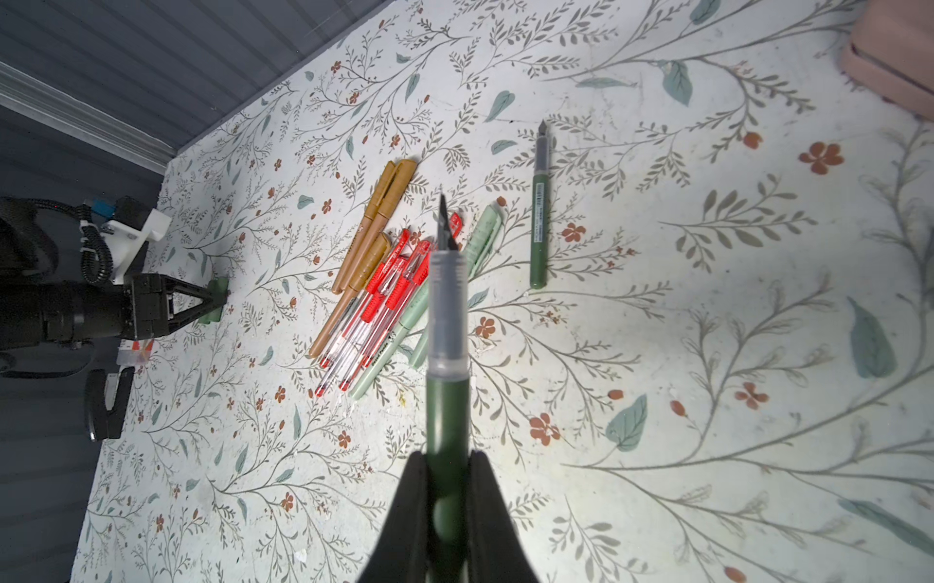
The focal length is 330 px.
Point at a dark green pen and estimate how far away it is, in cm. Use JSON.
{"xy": [540, 180], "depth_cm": 24.2}
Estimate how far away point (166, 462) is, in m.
0.43
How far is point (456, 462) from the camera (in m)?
0.08
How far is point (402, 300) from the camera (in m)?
0.28
